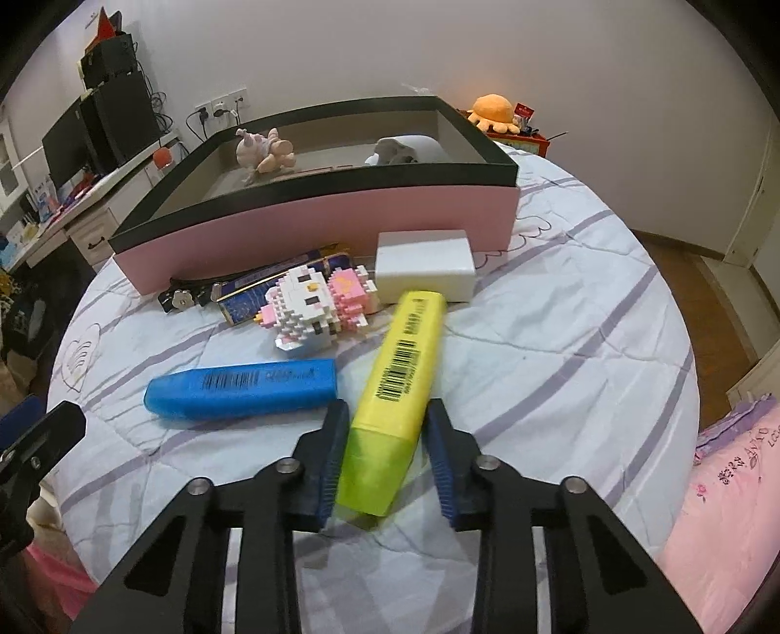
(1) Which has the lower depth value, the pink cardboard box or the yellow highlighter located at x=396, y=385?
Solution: the yellow highlighter
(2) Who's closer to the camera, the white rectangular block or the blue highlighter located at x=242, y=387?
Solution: the blue highlighter
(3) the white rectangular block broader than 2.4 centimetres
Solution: yes
